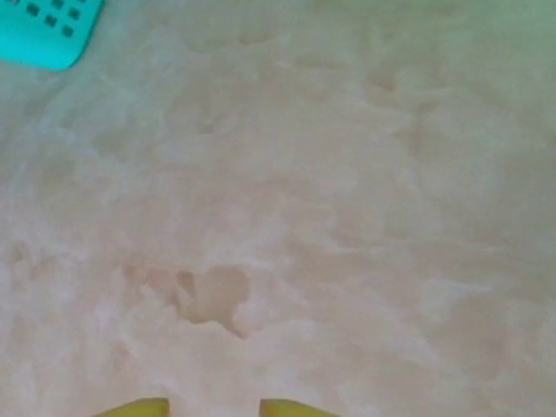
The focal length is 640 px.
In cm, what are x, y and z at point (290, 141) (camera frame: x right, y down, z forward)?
(0.5, -2.8, 26.2)

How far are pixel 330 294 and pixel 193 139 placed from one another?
10.5cm

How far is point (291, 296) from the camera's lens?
0.798ft

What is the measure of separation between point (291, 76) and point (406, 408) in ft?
0.454

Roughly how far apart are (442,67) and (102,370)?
0.643ft

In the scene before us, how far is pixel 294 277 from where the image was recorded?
0.802 feet

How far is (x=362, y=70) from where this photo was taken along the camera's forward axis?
25.1cm

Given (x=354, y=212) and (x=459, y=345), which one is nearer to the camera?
(x=459, y=345)

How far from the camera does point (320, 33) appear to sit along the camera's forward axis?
0.874 ft

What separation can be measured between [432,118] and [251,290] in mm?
94

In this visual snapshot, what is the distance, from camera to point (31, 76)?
39.0 cm

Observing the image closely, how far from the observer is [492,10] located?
0.227m

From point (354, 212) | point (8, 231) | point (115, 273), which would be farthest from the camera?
point (8, 231)

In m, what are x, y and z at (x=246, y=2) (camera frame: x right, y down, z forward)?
(-0.015, -0.097, 0.296)

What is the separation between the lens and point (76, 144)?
0.344 m

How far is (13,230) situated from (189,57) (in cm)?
15.0

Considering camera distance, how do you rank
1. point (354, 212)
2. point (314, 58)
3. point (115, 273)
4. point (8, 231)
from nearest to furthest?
point (354, 212) < point (314, 58) < point (115, 273) < point (8, 231)

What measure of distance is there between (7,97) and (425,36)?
28.3 centimetres

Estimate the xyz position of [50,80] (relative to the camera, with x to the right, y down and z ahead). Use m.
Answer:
(-0.139, -0.079, 0.376)

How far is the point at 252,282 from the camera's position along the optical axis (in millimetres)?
255

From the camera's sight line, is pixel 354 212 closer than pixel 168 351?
Yes

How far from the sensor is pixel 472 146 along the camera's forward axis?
0.218 metres

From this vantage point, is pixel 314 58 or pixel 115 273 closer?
pixel 314 58
